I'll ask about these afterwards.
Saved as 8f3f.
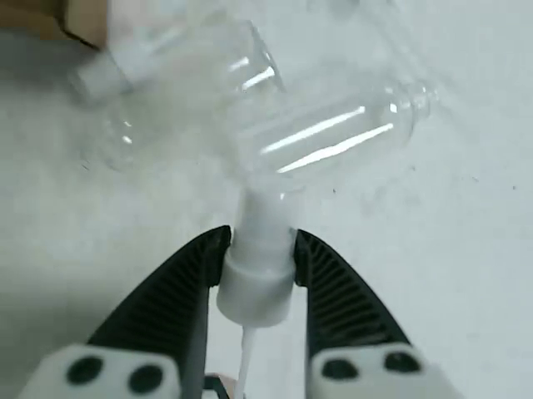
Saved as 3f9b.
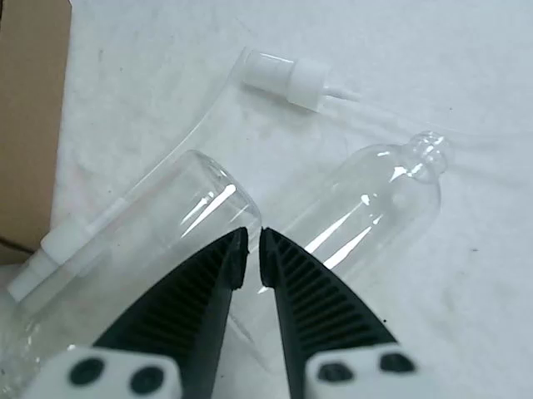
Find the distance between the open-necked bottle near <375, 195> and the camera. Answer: 20.0 cm
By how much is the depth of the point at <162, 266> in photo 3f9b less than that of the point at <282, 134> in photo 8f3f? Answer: 3.6 cm
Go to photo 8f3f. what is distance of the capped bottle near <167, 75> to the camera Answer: 21.0 cm
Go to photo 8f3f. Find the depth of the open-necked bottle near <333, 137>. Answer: 22.4 cm
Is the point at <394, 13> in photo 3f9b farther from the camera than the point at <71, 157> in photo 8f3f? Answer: Yep
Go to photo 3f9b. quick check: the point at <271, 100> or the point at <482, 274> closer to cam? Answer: The point at <482, 274>
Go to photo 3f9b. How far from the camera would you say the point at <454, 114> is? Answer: 22.7 cm
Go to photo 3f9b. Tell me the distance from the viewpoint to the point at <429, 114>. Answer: 22.7 cm
